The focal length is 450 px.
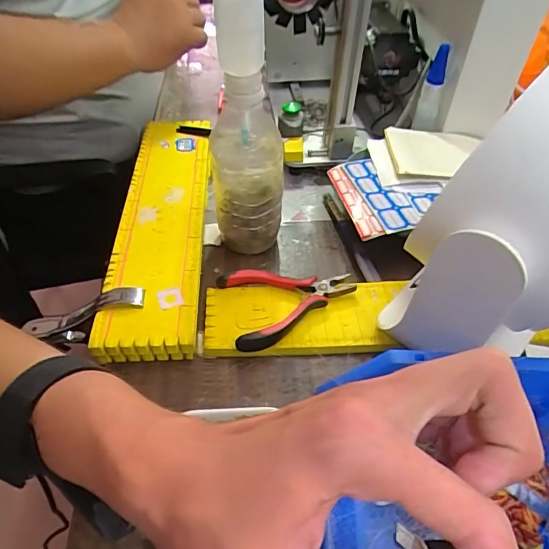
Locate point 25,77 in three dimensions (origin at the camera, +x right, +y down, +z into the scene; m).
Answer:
(-0.413, -0.327, 0.728)

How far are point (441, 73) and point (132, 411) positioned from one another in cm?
44.6

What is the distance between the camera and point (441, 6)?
0.492 meters

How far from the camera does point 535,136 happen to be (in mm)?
223

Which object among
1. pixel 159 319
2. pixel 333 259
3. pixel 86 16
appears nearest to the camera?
pixel 159 319

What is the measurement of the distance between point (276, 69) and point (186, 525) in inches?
23.12

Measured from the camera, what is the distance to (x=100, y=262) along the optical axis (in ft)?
2.386

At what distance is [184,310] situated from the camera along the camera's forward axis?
358mm

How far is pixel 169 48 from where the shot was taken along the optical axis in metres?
0.482

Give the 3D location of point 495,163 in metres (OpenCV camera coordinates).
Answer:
(0.113, -0.057, 0.235)

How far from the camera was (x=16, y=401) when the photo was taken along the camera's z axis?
198 millimetres

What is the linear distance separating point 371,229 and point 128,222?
0.232 m

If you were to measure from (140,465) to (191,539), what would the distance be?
38 millimetres

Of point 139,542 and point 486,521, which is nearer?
point 486,521

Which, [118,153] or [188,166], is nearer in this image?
[188,166]

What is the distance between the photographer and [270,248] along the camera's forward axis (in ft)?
1.429

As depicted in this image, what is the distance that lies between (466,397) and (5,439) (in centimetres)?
19.6

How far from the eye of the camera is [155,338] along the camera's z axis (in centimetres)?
33.6

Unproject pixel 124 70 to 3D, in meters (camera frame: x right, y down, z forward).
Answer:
(-0.200, -0.272, 0.594)

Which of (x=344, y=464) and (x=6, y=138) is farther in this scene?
(x=6, y=138)

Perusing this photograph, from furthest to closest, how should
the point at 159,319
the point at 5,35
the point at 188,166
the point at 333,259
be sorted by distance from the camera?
the point at 5,35 > the point at 188,166 > the point at 333,259 > the point at 159,319

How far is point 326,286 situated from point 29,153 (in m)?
0.526

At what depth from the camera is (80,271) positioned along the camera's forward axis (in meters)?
0.753
